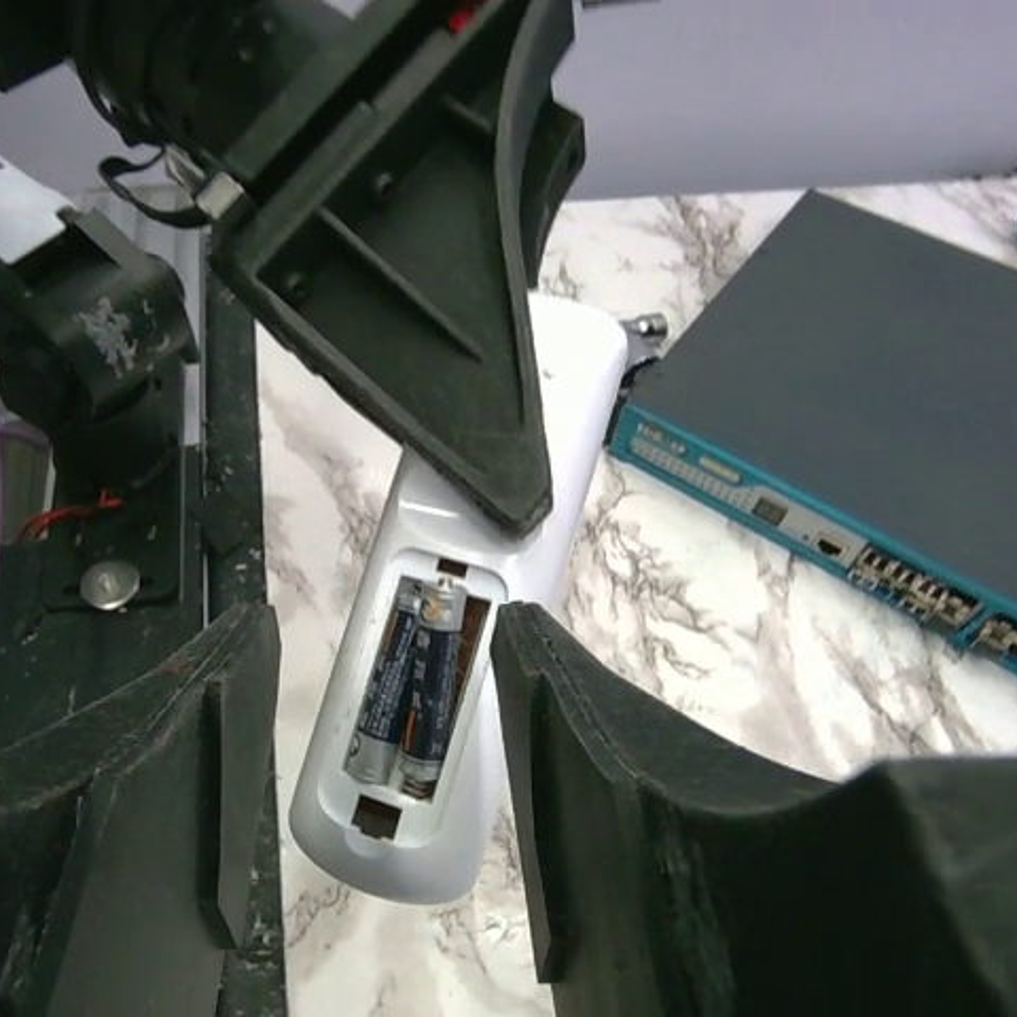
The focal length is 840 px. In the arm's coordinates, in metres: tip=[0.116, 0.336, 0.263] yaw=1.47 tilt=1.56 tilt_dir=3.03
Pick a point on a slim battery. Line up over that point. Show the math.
Slim battery: at (376, 742)
Going straight down, the gripper lands at: (382, 717)
Error right in the picture ~ -0.002 m
Error up in the picture ~ -0.004 m
Picture right, in the arm's axes = (cos(yaw), sin(yaw)) = (cos(1.47), sin(1.47)) = (0.101, 0.995)
Picture up, in the arm's axes = (-sin(yaw), cos(yaw)) = (-0.995, 0.101)
Move = error right * picture right + error up * picture up = -0.002 * (0.101, 0.995) + (-0.004) * (-0.995, 0.101) = (0.004, -0.002) m
New position = tip + move = (0.116, 0.336) + (0.004, -0.002) = (0.120, 0.334) m
Length of the move = sqrt(0.004**2 + (-0.002)**2) = 0.004 m
Already lined up (within 0.02 m)? 0.004 < 0.02, so yes
